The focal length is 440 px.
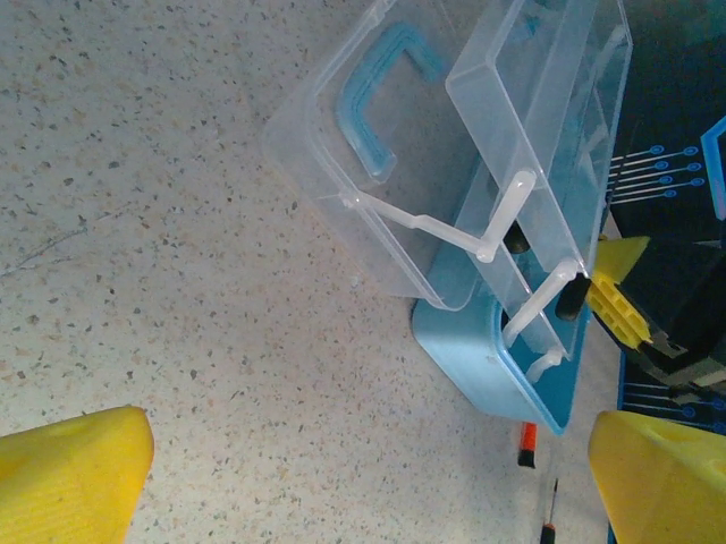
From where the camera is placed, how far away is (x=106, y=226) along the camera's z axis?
178mm

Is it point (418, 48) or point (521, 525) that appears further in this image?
point (521, 525)

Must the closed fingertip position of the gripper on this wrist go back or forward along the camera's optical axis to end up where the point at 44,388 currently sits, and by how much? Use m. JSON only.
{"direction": "forward", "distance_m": 0.066}

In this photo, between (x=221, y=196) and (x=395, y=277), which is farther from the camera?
(x=395, y=277)

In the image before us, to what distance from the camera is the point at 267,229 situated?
0.23 meters

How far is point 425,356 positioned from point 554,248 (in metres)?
0.15

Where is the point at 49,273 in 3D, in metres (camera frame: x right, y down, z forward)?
(-0.116, 0.001, 0.162)

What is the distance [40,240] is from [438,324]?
8.93 inches

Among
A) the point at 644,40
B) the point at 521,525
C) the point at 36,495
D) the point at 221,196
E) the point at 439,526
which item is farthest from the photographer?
the point at 644,40

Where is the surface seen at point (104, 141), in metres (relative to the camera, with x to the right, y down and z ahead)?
(-0.106, -0.053, 0.179)

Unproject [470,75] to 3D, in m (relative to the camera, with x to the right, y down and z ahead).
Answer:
(0.039, -0.072, 0.161)

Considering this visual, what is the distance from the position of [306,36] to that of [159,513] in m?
0.26

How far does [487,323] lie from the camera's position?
27.1 cm

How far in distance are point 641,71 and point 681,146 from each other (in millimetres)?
154

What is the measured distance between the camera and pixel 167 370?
0.19 m

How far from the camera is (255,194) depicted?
0.23 m

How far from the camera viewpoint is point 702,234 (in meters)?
0.78

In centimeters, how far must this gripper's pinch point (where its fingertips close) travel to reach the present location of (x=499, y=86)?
12.6

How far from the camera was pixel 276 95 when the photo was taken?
0.24m

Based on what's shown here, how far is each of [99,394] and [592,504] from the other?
26.16 inches

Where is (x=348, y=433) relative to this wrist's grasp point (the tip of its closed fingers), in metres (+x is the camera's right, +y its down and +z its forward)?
(-0.010, 0.066, 0.178)

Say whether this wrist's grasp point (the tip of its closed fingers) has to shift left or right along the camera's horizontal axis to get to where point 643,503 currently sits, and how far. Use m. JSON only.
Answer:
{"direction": "right", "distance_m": 0.048}

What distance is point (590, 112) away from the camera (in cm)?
31.5

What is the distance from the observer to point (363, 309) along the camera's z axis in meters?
0.29

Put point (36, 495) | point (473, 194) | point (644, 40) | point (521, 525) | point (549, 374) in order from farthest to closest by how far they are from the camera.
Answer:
point (644, 40) → point (521, 525) → point (549, 374) → point (473, 194) → point (36, 495)

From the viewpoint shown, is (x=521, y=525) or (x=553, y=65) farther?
(x=521, y=525)

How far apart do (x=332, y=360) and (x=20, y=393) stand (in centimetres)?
15.2
